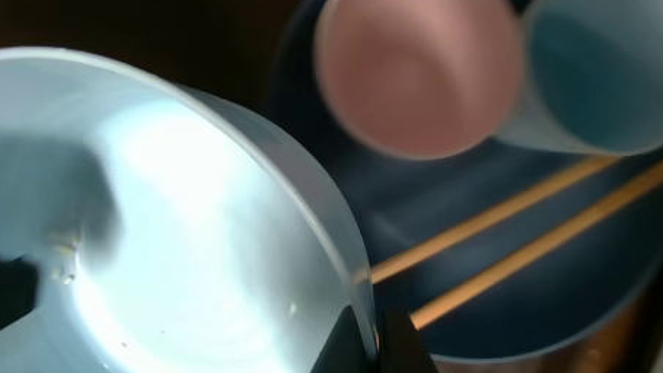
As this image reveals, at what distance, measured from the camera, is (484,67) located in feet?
0.571

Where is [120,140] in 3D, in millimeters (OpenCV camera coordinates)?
(-54, -12, 125)

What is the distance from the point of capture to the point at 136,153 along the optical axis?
12.6cm

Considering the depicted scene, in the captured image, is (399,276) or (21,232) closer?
(21,232)

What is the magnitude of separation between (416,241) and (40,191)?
0.585 feet

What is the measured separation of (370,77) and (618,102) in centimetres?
12.4

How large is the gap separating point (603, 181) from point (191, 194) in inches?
7.66

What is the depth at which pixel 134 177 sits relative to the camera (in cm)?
12.9

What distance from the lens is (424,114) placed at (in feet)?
0.564

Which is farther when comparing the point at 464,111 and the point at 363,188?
the point at 363,188

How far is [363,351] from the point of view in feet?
0.242

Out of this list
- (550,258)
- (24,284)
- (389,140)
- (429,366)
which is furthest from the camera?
(550,258)

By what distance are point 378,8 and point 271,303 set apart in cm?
11.4

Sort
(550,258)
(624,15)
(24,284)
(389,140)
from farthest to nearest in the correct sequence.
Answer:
(550,258), (624,15), (389,140), (24,284)

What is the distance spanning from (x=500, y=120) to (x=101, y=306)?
0.145 m

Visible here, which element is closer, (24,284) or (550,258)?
(24,284)

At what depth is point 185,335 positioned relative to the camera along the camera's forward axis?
13.8 cm

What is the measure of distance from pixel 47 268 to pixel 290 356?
71 millimetres

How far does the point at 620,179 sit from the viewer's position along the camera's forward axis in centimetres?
22.0

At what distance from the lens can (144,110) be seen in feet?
0.390

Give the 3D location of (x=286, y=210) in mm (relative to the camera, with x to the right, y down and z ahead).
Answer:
(-11, 6, 119)

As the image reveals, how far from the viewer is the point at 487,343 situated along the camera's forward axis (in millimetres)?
217

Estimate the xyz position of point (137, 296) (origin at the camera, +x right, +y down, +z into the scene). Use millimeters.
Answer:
(-54, 31, 137)
